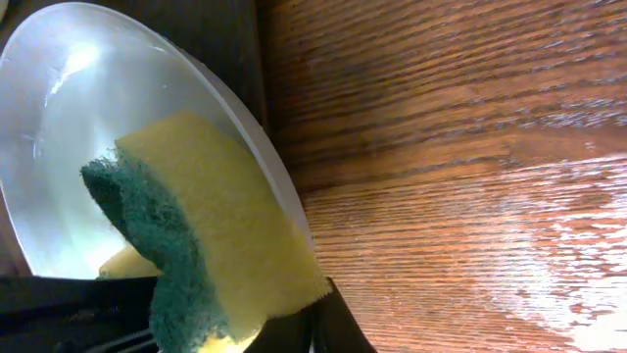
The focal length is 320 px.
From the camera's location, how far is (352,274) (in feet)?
0.42

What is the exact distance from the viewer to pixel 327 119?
11.6 cm

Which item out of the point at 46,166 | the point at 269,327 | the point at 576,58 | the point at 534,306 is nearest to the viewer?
the point at 269,327

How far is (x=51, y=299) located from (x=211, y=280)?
48 mm

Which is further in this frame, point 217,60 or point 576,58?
point 217,60

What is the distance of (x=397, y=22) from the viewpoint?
100 millimetres

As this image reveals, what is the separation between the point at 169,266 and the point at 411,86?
9.0 cm

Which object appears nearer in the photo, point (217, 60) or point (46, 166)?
point (217, 60)

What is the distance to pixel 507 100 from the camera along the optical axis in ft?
0.31

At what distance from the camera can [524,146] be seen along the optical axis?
0.313 feet

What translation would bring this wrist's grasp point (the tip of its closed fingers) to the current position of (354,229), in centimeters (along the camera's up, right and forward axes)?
(1.4, 1.7, 2.8)

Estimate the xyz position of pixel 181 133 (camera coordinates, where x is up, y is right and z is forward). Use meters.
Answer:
(0.012, -0.036, 0.089)

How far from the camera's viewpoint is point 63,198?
166 mm

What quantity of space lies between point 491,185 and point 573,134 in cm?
2.6

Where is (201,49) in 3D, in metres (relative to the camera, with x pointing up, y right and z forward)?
(0.051, -0.044, 0.128)

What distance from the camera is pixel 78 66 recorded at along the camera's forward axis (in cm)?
13.8

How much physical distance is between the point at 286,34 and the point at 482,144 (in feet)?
0.25

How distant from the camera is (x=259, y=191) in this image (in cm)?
8.4

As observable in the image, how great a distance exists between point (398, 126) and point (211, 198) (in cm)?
6.5

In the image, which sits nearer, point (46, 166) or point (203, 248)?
point (203, 248)

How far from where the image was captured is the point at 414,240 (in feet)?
0.38

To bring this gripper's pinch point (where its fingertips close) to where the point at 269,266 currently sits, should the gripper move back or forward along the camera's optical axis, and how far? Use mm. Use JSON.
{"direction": "back", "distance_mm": 20}

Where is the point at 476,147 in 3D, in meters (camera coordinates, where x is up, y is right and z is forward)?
(0.009, 0.053, 0.100)

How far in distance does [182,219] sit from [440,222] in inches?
3.28

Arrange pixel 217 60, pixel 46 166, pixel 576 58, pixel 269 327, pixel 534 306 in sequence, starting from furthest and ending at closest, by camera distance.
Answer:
pixel 46 166, pixel 217 60, pixel 534 306, pixel 576 58, pixel 269 327

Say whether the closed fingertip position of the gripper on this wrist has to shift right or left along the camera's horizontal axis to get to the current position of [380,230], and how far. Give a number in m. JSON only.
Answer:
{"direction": "right", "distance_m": 0.026}

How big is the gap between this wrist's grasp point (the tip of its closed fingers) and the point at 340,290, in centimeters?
4.2
